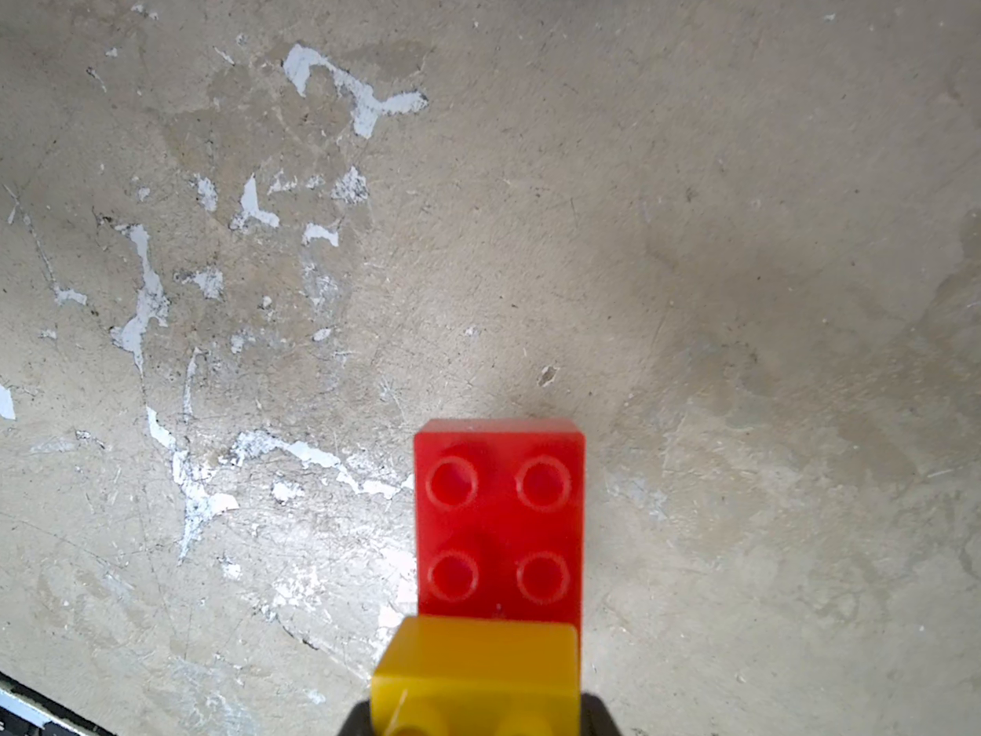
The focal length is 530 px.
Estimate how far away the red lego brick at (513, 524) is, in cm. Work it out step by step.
True size ~ 3.1 cm
Opposite edges: (417, 522), (582, 526)
Apparent size = sqrt((582 - 417)**2 + (526 - 522)**2) = 165 px
Distance = focal length * true size / apparent size = 530 * 3.1 / 165 = 10.0 cm
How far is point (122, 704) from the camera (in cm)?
26.9
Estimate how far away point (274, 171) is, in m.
0.23
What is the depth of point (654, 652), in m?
0.24
